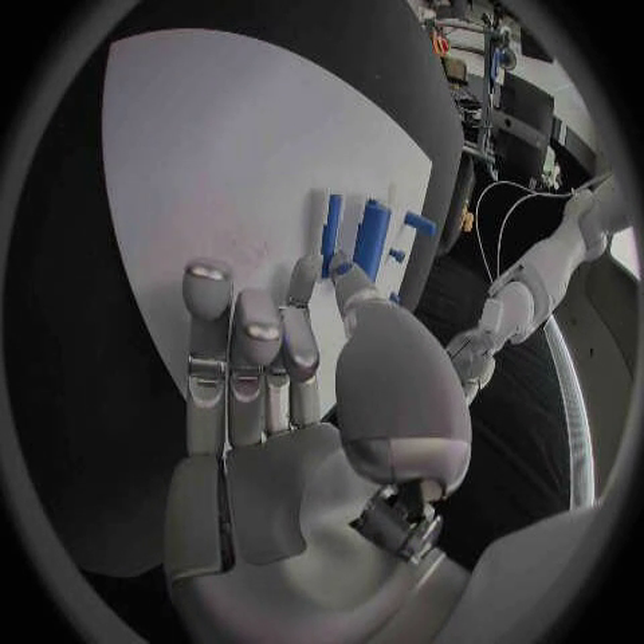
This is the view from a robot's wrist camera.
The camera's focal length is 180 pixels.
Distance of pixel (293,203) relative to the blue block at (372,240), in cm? Looks like 6.7 centimetres.
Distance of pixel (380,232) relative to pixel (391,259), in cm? Looks like 12.1 centimetres.
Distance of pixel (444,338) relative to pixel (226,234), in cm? Looks like 143.3 centimetres.
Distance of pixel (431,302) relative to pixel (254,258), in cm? Looks like 164.6 centimetres.
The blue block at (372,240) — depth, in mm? Somewhere near 136 millimetres.
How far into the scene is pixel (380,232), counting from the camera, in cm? About 13.4 centimetres.
